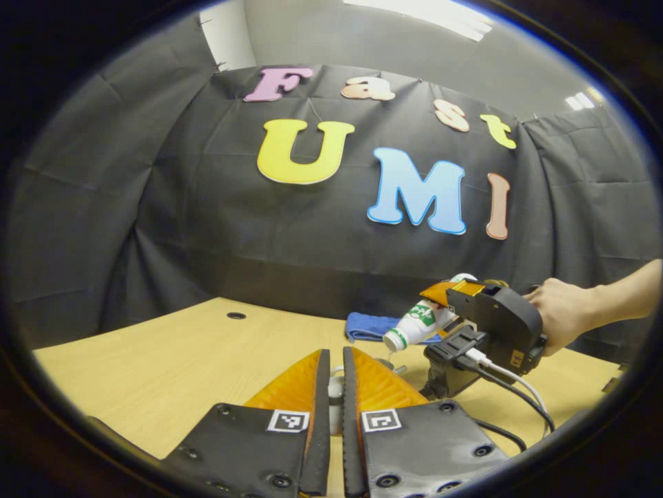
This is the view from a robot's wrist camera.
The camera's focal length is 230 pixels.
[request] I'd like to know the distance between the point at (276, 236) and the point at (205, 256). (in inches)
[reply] They're about 11 in apart.
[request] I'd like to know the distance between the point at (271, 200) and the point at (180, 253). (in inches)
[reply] They're about 16 in apart.
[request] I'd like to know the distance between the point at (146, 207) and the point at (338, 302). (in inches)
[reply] They're about 35 in apart.
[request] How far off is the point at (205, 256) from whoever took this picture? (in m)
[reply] That's 0.70 m.
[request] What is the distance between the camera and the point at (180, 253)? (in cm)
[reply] The camera is 68 cm from the point at (180, 253).
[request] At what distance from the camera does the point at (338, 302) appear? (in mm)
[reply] About 719 mm.
